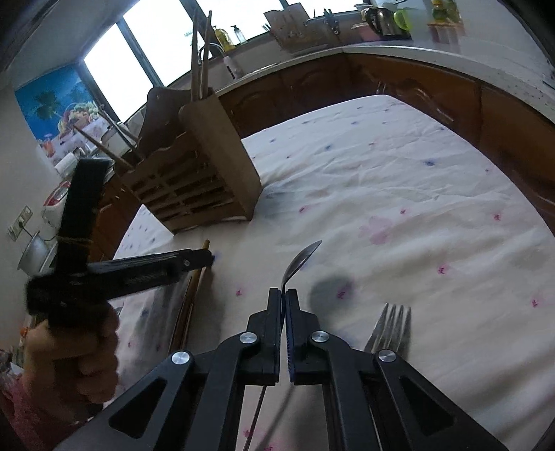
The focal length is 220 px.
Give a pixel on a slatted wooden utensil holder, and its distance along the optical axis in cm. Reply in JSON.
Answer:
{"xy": [197, 182], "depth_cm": 21.4}

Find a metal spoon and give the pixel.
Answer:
(304,257)

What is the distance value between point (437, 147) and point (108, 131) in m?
2.026

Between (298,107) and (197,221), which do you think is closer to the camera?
(197,221)

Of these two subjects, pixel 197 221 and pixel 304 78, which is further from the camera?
pixel 304 78

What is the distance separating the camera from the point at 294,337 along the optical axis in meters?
0.075

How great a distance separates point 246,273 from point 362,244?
0.102 m

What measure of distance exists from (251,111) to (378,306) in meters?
1.209

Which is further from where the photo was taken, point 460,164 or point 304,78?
point 304,78

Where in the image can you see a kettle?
[378, 17]

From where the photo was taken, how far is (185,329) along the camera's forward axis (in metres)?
0.171

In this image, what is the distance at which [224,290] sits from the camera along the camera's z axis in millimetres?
185

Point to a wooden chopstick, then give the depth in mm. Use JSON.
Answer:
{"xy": [191, 302], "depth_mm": 190}

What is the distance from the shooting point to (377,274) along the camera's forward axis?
13.8 centimetres

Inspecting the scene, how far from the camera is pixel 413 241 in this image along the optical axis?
0.140 metres

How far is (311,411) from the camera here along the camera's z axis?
92 millimetres

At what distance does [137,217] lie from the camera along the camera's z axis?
0.439 meters

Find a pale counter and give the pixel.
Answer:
(399, 51)

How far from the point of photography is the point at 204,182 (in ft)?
0.699

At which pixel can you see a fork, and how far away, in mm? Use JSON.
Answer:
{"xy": [392, 324], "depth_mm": 109}

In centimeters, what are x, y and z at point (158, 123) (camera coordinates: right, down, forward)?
(-15.2, -13.3, 22.7)

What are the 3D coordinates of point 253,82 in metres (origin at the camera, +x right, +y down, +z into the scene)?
(-0.126, -0.758, 0.969)

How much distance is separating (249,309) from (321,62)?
1.171m
